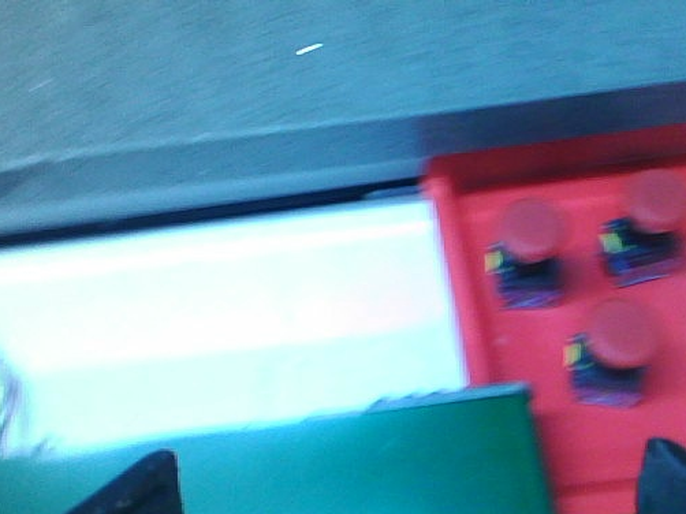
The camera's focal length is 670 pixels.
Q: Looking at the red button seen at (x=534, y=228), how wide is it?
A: 0.037 m.
